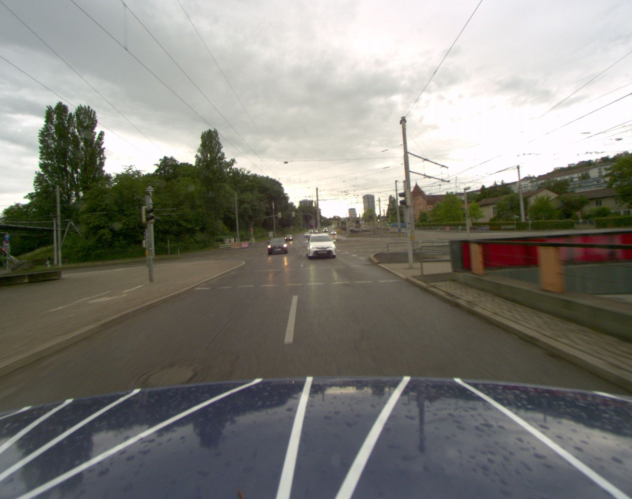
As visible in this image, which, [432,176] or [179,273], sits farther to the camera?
[432,176]

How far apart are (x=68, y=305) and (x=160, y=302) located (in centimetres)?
462

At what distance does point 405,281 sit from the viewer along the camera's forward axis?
8422 mm

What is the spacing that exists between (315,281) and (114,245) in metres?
45.6

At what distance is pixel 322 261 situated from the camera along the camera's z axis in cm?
1589

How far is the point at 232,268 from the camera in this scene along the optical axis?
14852 mm

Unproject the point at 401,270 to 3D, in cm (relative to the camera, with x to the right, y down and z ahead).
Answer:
(305, 72, 1039)

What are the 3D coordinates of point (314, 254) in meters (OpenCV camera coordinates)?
(-0.11, 0.25, 17.62)

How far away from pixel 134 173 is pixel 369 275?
49668mm

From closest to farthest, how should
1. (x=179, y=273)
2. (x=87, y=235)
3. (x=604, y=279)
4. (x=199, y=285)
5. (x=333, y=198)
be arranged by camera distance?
1. (x=604, y=279)
2. (x=199, y=285)
3. (x=179, y=273)
4. (x=333, y=198)
5. (x=87, y=235)

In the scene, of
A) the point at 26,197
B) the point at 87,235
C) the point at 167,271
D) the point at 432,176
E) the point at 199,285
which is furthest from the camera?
the point at 26,197

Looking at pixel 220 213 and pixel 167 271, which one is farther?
pixel 220 213

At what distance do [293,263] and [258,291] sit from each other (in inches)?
330

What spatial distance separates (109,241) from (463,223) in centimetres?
6525

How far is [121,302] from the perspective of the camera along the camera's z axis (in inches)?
302

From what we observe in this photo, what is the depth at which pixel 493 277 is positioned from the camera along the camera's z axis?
668cm

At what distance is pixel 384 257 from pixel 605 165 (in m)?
66.7

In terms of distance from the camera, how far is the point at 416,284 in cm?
770

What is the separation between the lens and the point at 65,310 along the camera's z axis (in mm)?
7817

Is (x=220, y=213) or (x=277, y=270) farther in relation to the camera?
(x=220, y=213)

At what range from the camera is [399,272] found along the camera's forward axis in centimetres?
992

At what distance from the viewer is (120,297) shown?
343 inches

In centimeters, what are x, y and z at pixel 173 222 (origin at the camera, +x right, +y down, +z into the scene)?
(-2414, -456, 4794)
